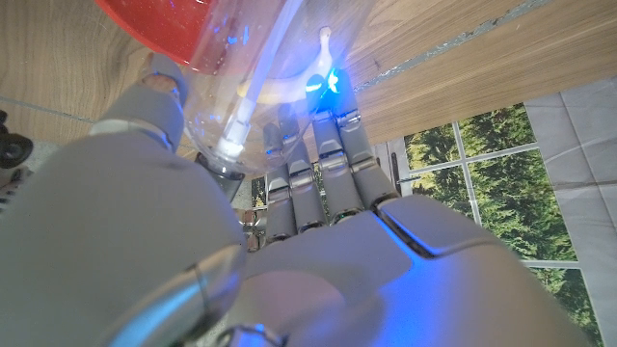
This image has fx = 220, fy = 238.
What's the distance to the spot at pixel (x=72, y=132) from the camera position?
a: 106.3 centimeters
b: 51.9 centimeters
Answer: b
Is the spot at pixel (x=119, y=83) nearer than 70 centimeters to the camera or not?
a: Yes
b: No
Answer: a
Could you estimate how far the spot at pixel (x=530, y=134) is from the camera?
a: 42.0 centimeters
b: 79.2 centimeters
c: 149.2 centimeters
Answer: a
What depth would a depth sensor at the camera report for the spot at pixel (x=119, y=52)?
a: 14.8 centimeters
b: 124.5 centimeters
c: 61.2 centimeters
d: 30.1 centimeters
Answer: d
